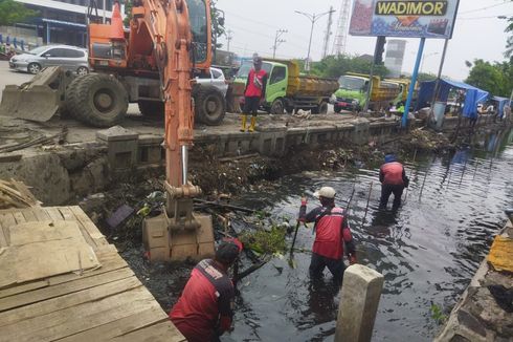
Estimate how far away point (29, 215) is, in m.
4.064
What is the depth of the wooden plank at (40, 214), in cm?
414.1
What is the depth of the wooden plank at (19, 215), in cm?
397.5
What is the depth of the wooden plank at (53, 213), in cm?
420.7
